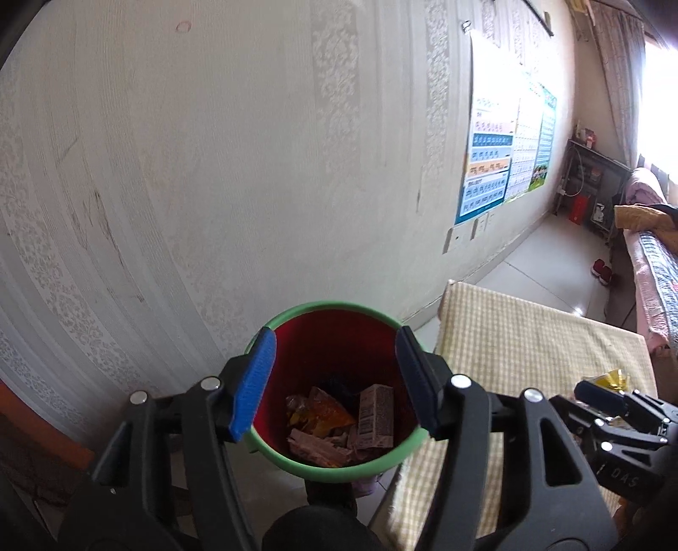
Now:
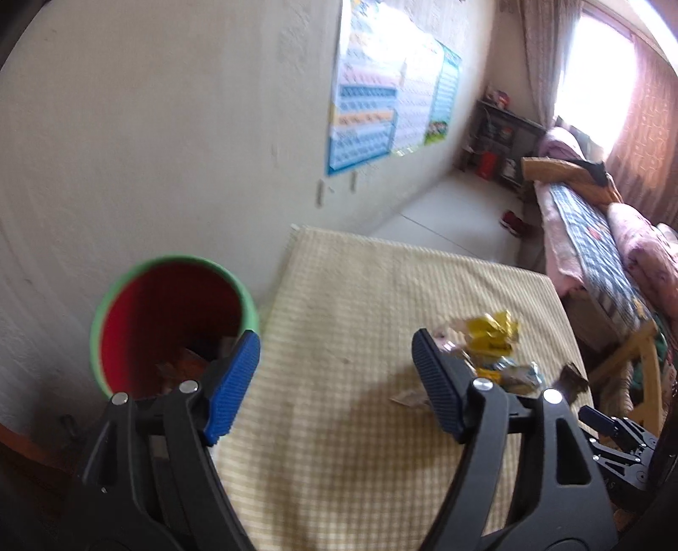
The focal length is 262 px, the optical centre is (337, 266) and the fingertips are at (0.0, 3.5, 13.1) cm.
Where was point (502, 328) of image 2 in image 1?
[617, 386]
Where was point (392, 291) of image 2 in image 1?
[537, 351]
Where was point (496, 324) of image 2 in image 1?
[613, 383]
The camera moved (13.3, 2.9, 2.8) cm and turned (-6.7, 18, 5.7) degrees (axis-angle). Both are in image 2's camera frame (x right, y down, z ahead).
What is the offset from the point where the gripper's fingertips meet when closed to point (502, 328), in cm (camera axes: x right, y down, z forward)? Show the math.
Match in image 1: (617, 386)
Lens distortion: too large to triangulate
Estimated depth ≈ 28.5 cm
Right of the camera ≈ 21.6 cm
Down from the camera ≈ 8.1 cm
Offset = (right, down, depth) - fingertips = (21.6, 8.1, 28.5) - (0.0, 3.5, 13.1) = (21.6, 4.6, 15.4) cm
Would closing now pinch that exact spot? no
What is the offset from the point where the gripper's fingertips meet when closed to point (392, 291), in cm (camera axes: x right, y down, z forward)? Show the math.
Match in image 1: (537, 351)
Lens distortion: too large to triangulate
Estimated depth ≈ 37.4 cm
Right of the camera ≈ 8.0 cm
Down from the camera ≈ 3.7 cm
Offset = (right, down, depth) - fingertips = (8.0, 3.7, 37.4) - (0.0, 3.5, 13.1) = (8.0, 0.2, 24.3) cm
Would closing now pinch that exact spot? no
